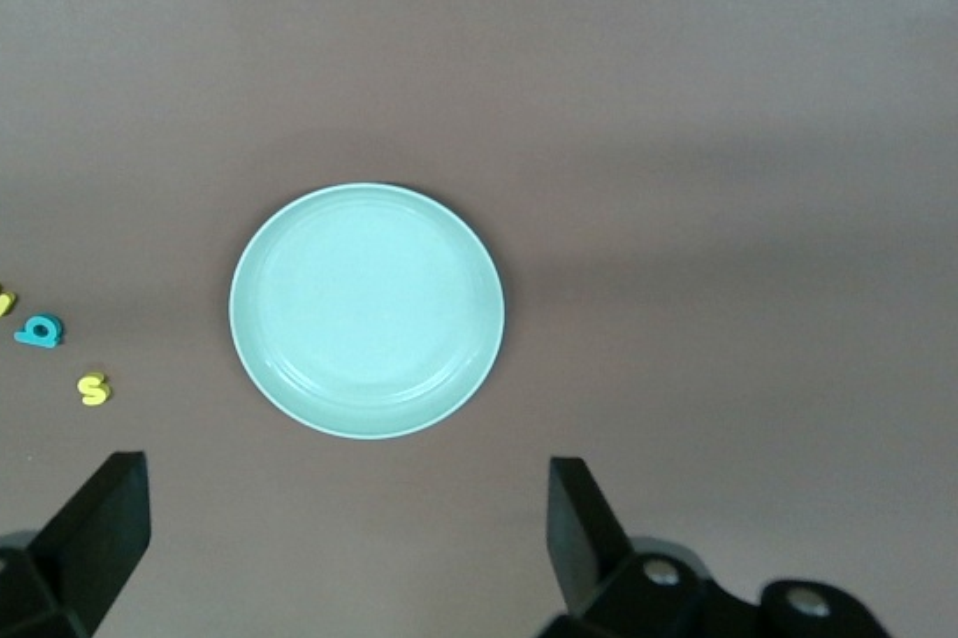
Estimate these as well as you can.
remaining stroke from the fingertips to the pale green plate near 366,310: 0.35 m
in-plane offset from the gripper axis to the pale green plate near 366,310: left 0.01 m; down 0.05 m
